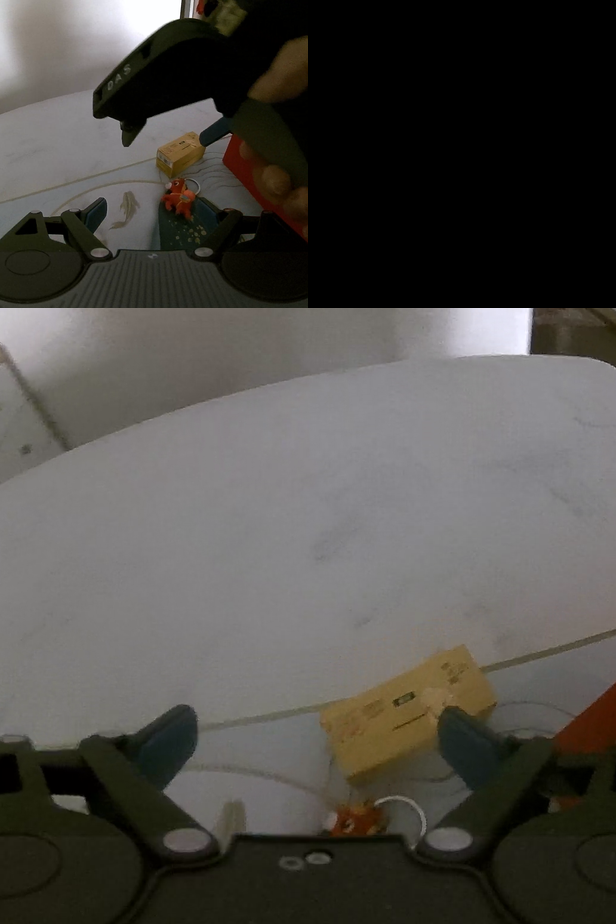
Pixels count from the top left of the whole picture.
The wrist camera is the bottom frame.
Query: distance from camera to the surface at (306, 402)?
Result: The distance from the camera to the surface at (306, 402) comes out to 32.7 cm.
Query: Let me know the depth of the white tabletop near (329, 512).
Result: From where the picture was taken, the white tabletop near (329, 512) is about 26.5 cm away.
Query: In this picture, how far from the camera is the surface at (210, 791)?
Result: In this image, the depth of the surface at (210, 791) is roughly 19.4 cm.
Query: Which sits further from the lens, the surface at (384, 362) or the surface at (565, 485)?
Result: Seen from the camera, of the surface at (565, 485) and the surface at (384, 362) the further one is the surface at (384, 362).
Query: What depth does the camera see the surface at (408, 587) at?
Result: The surface at (408, 587) lies at roughly 23.1 cm from the camera.
